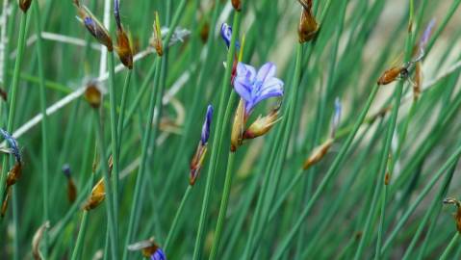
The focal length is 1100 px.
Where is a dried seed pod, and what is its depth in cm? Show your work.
Pixel: (157, 37)
Endpoints: (155, 12), (159, 55)
Size in pixels = √((159 − 155)² + (55 − 12)²) = 43 px
Actual size ≈ 1.9 cm
Distance from the camera = focal length × actual size ÷ size in pixels = 1100 × 1.9 ÷ 43 = 48.6 cm
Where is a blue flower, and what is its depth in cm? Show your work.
Pixel: (257, 85)
Endpoints: (235, 90), (279, 79)
Size in pixels = √((279 − 235)² + (90 − 79)²) = 45 px
Actual size ≈ 1.8 cm
Distance from the camera = focal length × actual size ÷ size in pixels = 1100 × 1.8 ÷ 45 = 44.0 cm
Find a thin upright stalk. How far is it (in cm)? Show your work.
Pixel: (177, 218)
Endpoints: (165, 250), (190, 185)
Size in pixels = √((190 − 165)² + (250 − 185)²) = 70 px
Actual size ≈ 3.2 cm
Distance from the camera = focal length × actual size ÷ size in pixels = 1100 × 3.2 ÷ 70 = 50.3 cm
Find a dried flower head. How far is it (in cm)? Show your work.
Pixel: (94, 27)
Endpoints: (77, 5), (113, 49)
Size in pixels = √((113 − 77)² + (49 − 5)²) = 57 px
Actual size ≈ 2.3 cm
Distance from the camera = focal length × actual size ÷ size in pixels = 1100 × 2.3 ÷ 57 = 44.4 cm
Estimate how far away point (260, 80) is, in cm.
43.6
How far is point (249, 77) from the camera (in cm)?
43.2
